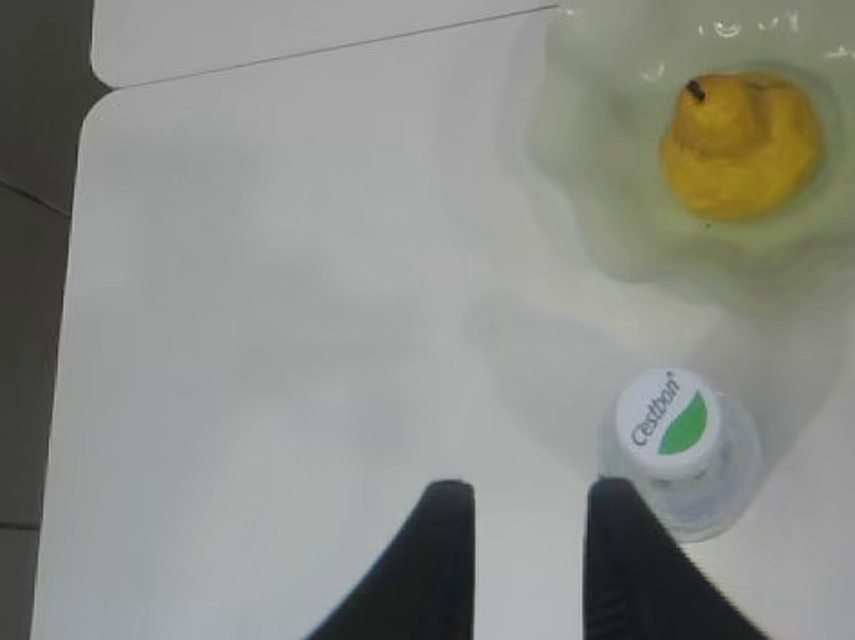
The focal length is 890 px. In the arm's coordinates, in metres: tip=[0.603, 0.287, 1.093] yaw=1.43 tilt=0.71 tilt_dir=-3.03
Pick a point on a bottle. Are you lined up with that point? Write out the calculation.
Bottle: pixel (680, 438)
Going straight down, the gripper lands at: (656, 588)
Gap right in the image ~ 0.019 m
Gap up in the image ~ 0.039 m
Image right, in the arm's axes = (cos(yaw), sin(yaw)) = (cos(1.43), sin(1.43)) = (0.140, 0.990)
Image up, in the arm's axes = (-sin(yaw), cos(yaw)) = (-0.990, 0.140)
Move = gap right * image right + gap up * image up = 0.019 * (0.140, 0.990) + 0.039 * (-0.990, 0.140) = (-0.036, 0.024) m
Target = tip + move = (0.603, 0.287) + (-0.036, 0.024) = (0.567, 0.311) m
Length of the move = sqrt((-0.036)**2 + 0.024**2) = 0.043 m
Lined up (within 0.02 m)? 0.043 >= 0.02, so no
